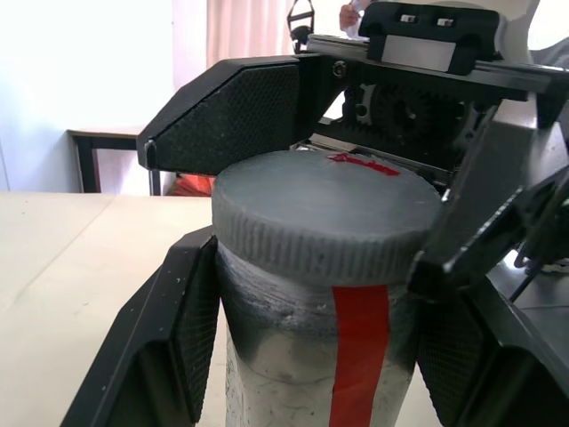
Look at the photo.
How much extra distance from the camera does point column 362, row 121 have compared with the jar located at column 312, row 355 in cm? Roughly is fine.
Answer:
approximately 6 centimetres
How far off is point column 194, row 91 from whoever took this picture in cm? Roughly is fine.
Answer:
approximately 7 centimetres
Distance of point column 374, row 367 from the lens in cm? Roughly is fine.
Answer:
approximately 7 centimetres
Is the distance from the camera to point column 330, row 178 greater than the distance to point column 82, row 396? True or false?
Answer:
true
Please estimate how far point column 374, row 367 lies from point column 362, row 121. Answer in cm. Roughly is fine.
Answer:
approximately 8 centimetres
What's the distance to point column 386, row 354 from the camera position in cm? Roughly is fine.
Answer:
approximately 7 centimetres
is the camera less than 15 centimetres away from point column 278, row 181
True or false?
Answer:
true
